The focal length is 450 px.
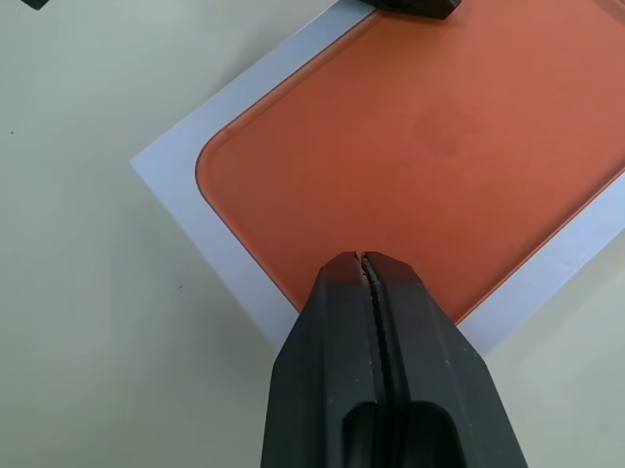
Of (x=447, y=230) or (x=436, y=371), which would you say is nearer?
(x=436, y=371)

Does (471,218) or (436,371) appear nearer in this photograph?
(436,371)

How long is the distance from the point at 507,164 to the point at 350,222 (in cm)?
4.0

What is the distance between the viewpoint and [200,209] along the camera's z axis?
4.27 inches

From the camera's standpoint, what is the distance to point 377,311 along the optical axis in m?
0.072

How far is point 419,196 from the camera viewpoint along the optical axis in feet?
0.345

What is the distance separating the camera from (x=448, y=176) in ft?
0.348

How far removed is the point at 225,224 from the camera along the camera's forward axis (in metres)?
0.107

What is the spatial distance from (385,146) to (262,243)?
3.8 cm

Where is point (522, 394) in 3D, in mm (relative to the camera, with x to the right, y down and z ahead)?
(56, 43, 117)

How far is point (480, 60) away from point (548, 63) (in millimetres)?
18

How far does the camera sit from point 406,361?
0.062m

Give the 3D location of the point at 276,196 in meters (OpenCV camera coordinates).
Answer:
(-0.009, -0.009, 0.108)

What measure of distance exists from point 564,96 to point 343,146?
0.057 m

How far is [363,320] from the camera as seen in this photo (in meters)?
0.069

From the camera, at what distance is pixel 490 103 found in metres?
0.110

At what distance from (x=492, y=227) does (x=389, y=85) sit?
0.045m

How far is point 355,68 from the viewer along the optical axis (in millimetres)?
117

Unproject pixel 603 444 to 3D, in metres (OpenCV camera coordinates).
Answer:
(0.076, 0.055, 0.113)

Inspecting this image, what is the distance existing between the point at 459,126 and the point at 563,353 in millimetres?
68
